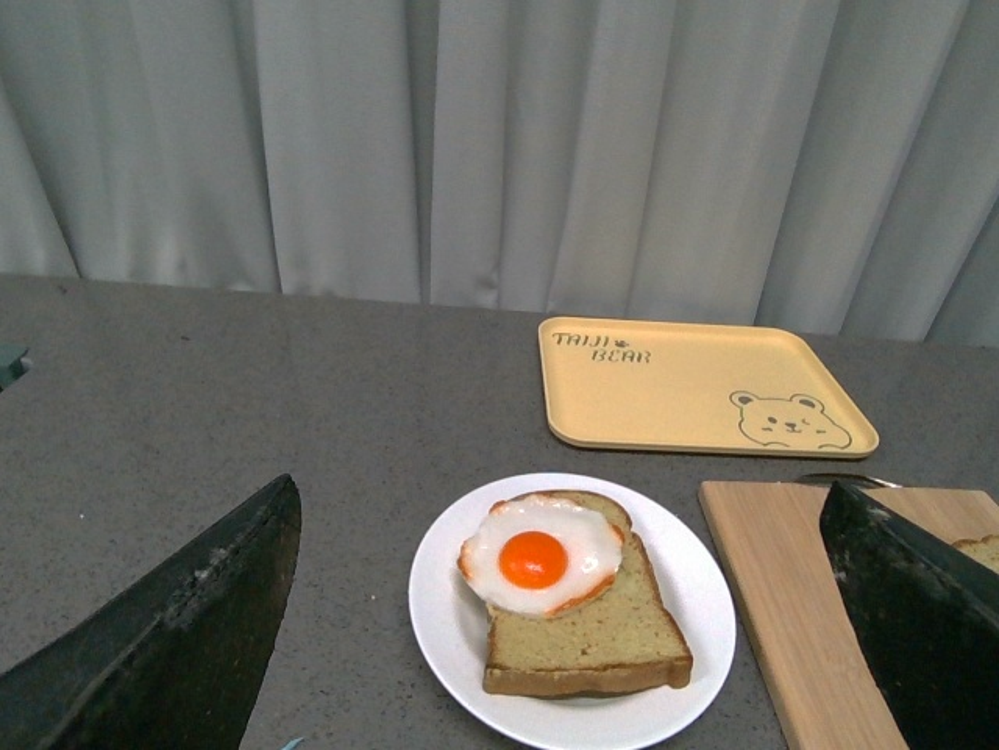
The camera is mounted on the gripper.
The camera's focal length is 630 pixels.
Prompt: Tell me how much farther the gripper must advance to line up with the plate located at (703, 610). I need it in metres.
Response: 0.180m

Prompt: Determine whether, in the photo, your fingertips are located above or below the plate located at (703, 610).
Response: above

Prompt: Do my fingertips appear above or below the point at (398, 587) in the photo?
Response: above

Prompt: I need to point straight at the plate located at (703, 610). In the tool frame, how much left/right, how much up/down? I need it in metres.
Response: 0.115m to the right and 0.242m down

